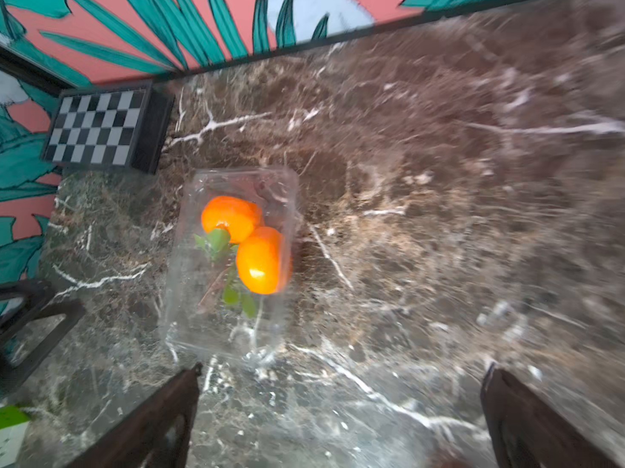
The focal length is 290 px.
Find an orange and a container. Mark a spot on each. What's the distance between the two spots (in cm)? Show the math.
Orange: pixel (257, 258), depth: about 27.7 cm
Container: pixel (209, 323), depth: about 34.7 cm
Difference in the image plane: about 11.4 cm
Depth difference = 34.7 - 27.7 = 7.0 cm
Distance = sqrt(difference in the image plane^2 + depth difference^2) = sqrt(11.4^2 + 7.0^2) = 13.4 cm
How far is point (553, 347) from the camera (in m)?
0.225
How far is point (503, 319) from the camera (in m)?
0.241
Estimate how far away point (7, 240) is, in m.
0.505
